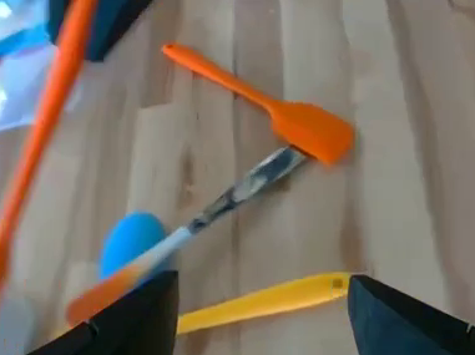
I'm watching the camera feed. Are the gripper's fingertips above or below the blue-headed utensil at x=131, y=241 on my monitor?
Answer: below
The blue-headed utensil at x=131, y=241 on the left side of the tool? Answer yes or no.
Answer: yes
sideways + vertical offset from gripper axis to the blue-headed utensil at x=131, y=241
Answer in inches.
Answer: left: 3.2 in and down: 2.2 in
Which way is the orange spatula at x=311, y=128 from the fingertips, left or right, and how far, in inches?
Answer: right: 2.0 in
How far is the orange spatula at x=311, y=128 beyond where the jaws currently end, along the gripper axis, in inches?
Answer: 8.2 in
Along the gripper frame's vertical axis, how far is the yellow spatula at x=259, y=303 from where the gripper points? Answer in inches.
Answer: down: 3.0 in
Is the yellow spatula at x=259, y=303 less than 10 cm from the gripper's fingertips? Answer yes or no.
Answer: no
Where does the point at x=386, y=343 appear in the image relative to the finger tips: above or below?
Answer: below
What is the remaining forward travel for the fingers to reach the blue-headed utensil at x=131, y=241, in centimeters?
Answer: 18.0 cm
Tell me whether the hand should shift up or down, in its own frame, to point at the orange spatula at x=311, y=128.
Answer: up
